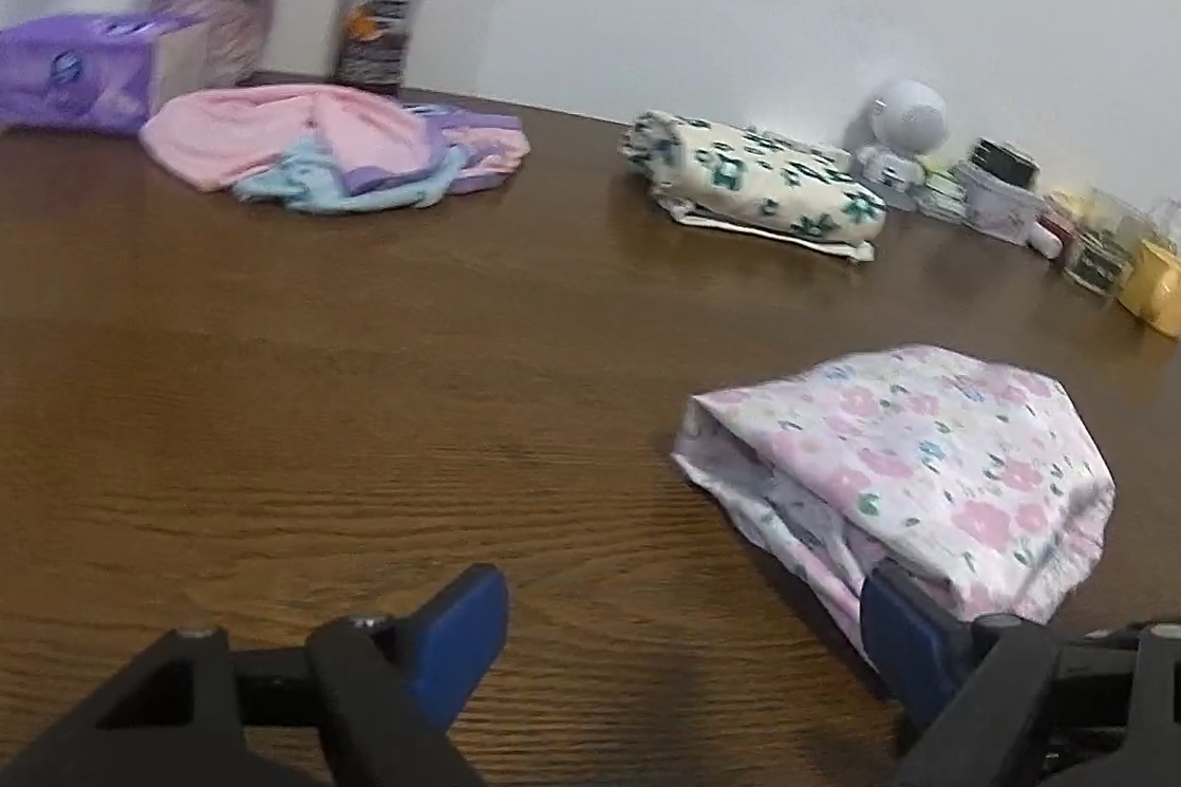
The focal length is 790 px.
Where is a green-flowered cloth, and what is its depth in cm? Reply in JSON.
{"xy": [713, 176], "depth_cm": 51.1}
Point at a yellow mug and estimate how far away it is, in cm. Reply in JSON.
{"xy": [1164, 292], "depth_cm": 75.3}
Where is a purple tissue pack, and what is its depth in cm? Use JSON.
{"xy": [79, 72], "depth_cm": 35.6}
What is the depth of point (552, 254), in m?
0.432
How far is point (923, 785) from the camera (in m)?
0.063
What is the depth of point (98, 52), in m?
0.354
